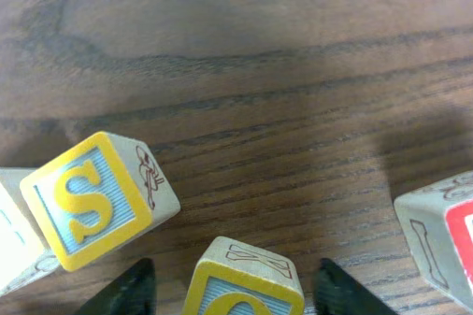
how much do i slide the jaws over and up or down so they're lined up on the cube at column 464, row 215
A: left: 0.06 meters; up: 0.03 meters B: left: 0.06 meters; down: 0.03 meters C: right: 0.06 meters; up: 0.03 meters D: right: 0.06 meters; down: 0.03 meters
C
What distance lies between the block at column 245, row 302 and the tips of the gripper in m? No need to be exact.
0.02 meters.
